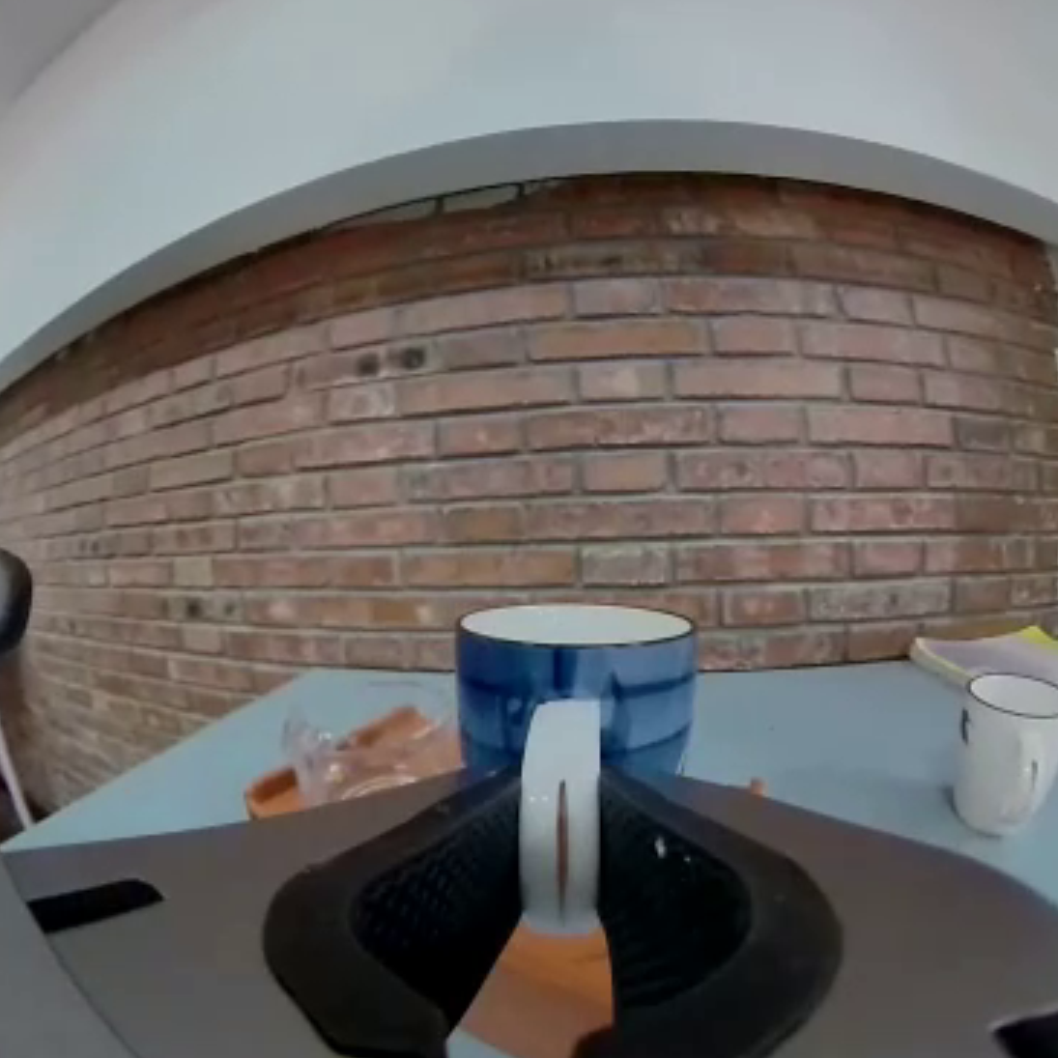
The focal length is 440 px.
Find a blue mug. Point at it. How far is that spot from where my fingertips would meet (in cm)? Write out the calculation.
Where the fingertips would meet: at (535, 763), depth ≈ 10.7 cm
Blue mug: at (575, 676), depth ≈ 11.1 cm
Forward = object depth − fingertip depth = 11.1 − 10.7 = 0.4 cm
Right of the fingertips ≈ 1.0 cm
Down from the fingertips ≈ -2.2 cm
Total distance = √(forward² + right² + down²) = √(0.4² + 1.0² + (-2.2)²) = 2.4 cm
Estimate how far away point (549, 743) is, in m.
0.100
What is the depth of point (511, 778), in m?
0.095
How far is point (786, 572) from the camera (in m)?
0.526
